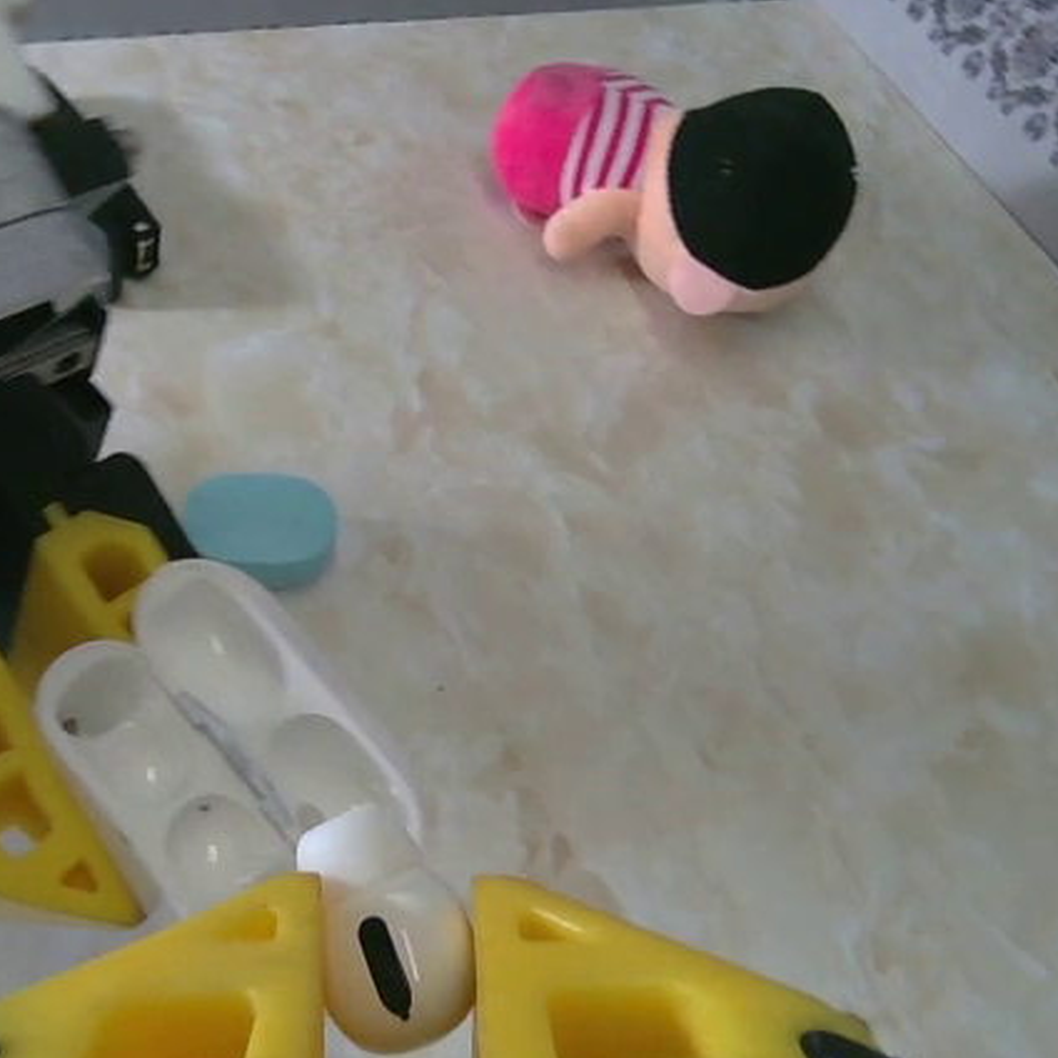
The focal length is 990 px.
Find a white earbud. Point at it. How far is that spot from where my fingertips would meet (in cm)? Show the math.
Where the fingertips would meet: pixel (394, 932), depth ~ 9.3 cm
White earbud: pixel (388, 949), depth ~ 8.5 cm
Ahead = object depth - fingertip depth = 8.5 - 9.3 = -0.8 cm
Right of the fingertips ~ -0.1 cm
Down from the fingertips ~ -0.2 cm
Total distance = sqrt(ahead**2 + right**2 + down**2) = sqrt((-0.8)**2 + (-0.1)**2 + (-0.2)**2) = 0.8 cm
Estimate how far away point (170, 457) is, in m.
0.41
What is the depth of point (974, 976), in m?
0.34
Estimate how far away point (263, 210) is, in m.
0.50
